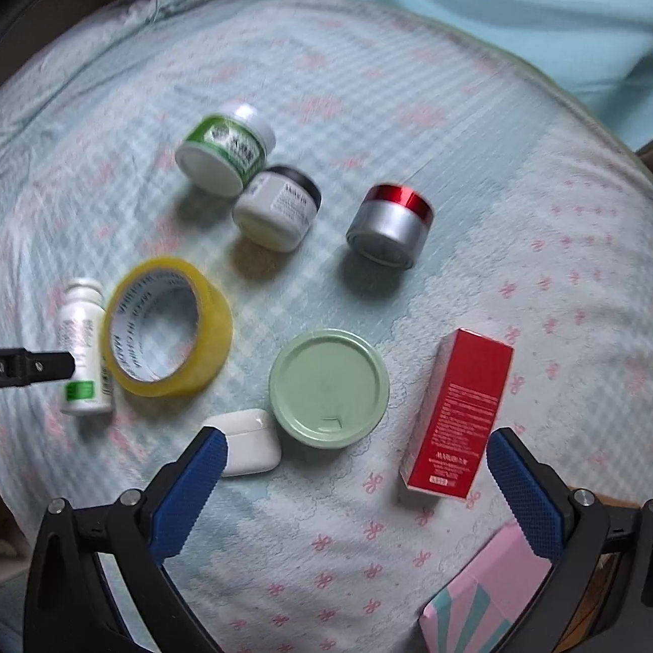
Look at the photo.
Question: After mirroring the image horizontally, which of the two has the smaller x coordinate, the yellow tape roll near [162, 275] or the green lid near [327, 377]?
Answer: the green lid

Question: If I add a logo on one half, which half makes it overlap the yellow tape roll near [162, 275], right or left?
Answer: left

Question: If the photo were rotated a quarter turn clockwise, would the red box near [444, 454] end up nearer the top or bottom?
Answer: bottom

